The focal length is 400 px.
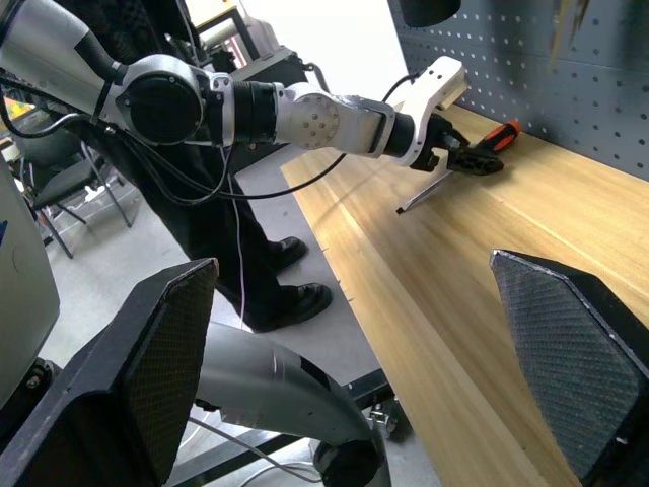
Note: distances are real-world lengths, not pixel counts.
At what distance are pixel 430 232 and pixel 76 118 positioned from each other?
354mm

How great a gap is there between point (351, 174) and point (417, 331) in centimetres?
32.7

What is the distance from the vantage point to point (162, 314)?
0.07m

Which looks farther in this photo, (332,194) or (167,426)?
(332,194)

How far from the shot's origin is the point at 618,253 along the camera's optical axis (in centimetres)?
31.7

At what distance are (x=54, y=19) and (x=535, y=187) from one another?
0.45 meters

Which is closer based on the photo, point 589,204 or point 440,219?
point 589,204

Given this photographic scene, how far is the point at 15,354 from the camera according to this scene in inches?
9.55

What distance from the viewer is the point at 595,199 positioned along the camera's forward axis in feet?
1.21

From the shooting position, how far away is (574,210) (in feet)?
1.21

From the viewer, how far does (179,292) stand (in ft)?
0.26

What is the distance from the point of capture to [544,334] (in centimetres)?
8.1

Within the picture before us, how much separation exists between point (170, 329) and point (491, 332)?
289 mm

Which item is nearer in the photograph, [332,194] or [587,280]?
[587,280]

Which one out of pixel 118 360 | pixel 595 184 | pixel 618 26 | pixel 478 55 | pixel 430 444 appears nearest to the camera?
pixel 118 360

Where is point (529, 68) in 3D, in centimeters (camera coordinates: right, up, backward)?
(24.1, 19.9, -45.6)

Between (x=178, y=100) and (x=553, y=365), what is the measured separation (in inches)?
13.10

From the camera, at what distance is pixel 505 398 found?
0.27 meters

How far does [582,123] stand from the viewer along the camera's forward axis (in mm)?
414

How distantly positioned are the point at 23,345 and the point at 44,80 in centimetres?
20.6

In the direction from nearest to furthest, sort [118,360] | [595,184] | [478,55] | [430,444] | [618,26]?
1. [118,360]
2. [430,444]
3. [618,26]
4. [595,184]
5. [478,55]

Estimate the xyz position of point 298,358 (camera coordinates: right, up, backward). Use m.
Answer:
(-0.026, -0.148, -0.509)

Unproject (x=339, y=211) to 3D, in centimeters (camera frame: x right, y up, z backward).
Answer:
(2.7, 4.1, -54.1)
